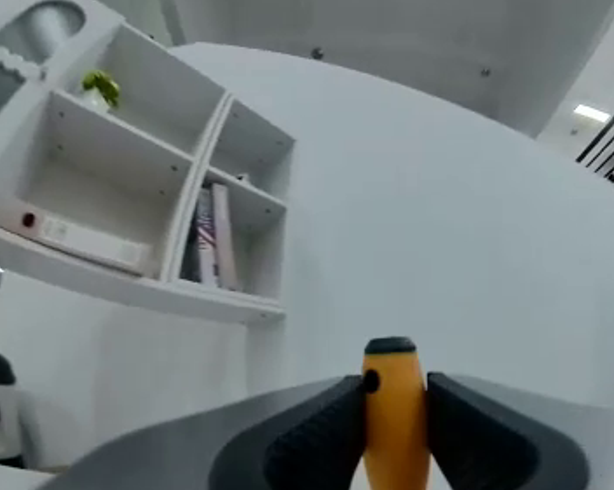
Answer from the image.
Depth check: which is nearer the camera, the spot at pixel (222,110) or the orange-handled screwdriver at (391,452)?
the orange-handled screwdriver at (391,452)

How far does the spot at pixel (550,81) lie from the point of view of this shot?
2.630 m

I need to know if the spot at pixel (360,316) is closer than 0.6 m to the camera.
no

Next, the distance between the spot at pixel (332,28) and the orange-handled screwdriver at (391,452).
4.837 m

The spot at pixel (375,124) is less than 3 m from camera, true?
yes

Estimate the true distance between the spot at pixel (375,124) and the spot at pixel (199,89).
0.868 m

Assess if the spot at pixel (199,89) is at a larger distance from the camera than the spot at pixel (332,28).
no

